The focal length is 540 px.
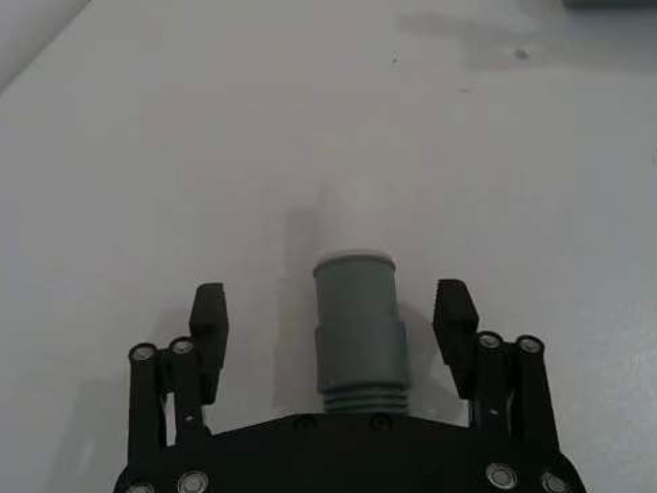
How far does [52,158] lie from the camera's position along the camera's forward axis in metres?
0.191

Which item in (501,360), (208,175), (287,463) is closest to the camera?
(287,463)

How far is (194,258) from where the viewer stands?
17.7 centimetres

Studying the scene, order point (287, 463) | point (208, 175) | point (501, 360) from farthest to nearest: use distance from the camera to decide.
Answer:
point (208, 175) > point (501, 360) > point (287, 463)

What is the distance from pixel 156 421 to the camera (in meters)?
0.120

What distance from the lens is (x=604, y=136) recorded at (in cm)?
19.8

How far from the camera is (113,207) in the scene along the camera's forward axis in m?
0.184

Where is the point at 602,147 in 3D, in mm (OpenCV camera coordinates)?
(99, -36, 196)

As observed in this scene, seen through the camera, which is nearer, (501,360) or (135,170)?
(501,360)

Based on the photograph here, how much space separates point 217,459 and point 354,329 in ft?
0.187

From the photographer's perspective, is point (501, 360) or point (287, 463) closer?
point (287, 463)

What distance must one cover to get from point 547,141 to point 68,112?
180mm

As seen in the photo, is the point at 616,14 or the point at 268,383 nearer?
the point at 268,383

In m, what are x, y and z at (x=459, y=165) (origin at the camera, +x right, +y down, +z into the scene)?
(0.047, -0.029, 0.191)

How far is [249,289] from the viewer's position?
6.82 inches

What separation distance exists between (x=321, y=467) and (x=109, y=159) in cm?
14.4

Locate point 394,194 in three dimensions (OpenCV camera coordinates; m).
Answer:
(0.023, -0.018, 0.185)

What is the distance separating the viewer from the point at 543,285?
0.173 metres

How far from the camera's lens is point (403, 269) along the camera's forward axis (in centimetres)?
17.5

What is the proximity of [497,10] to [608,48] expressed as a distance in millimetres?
47

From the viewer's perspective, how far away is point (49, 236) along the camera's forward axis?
0.580 ft

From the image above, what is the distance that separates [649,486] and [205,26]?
22.2 cm

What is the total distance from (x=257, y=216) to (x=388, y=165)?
0.050 meters
